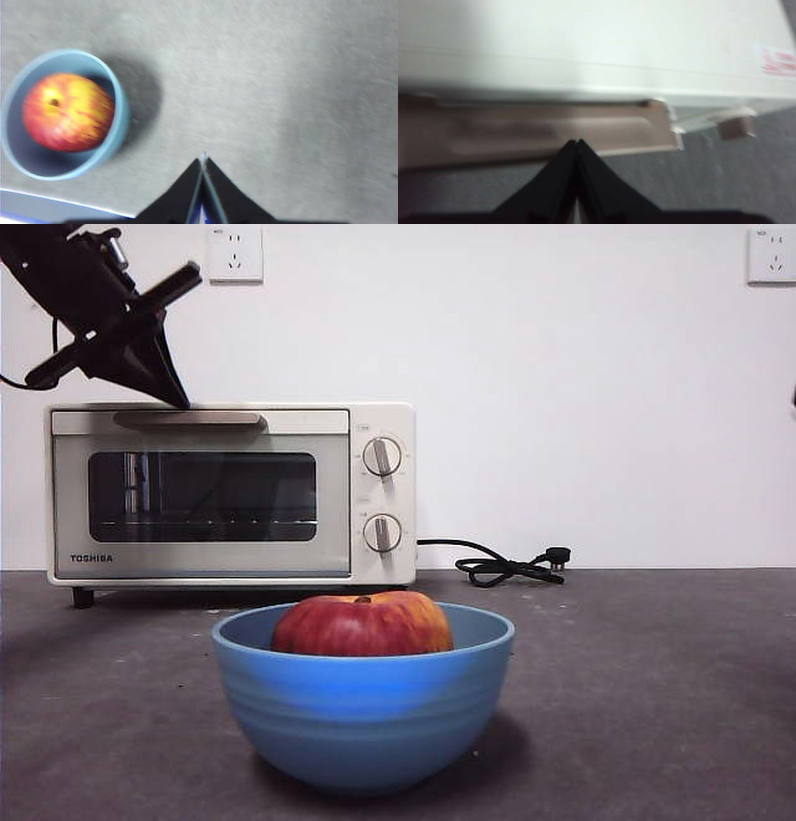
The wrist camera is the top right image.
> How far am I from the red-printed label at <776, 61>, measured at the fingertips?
around 19.3 cm
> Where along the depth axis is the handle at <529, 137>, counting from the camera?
around 13.6 cm
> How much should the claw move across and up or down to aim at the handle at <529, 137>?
2.1 cm left, 0.3 cm up
